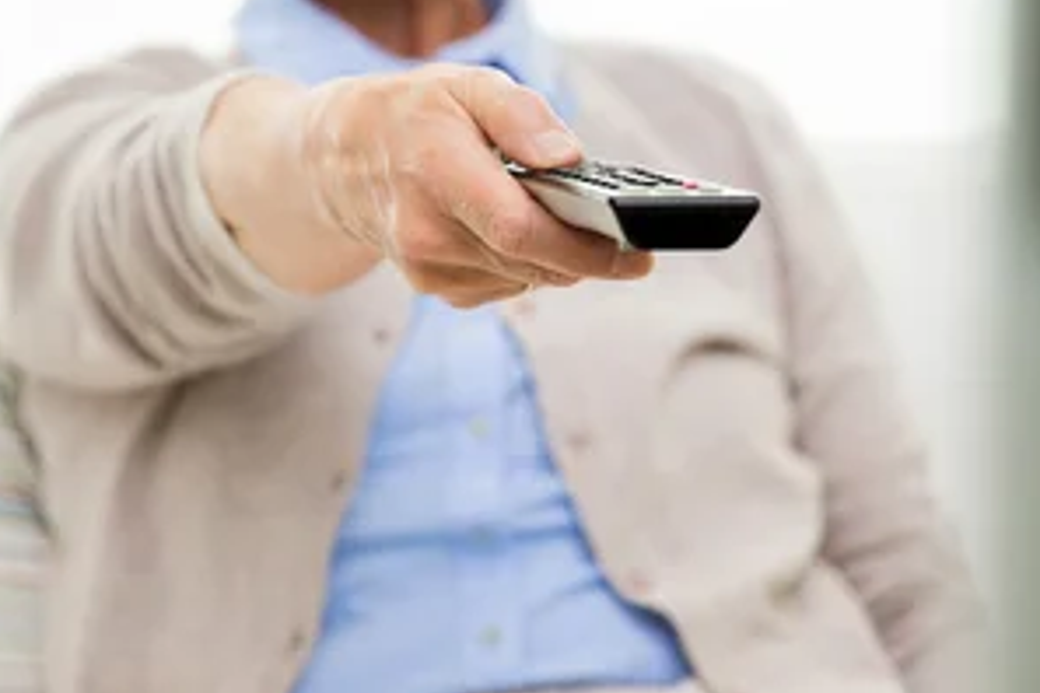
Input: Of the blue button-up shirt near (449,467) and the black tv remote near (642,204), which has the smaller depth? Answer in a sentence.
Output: Depth-wise, of the blue button-up shirt near (449,467) and the black tv remote near (642,204), the nearer is the black tv remote.
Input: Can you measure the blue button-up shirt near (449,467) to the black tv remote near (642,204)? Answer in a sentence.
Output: The actual distance between the blue button-up shirt near (449,467) and the black tv remote near (642,204) is close to 53.3 centimeters.
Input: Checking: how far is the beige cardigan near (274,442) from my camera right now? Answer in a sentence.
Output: Relative to the camera, the beige cardigan near (274,442) sits at a depth of 179.4 centimeters.
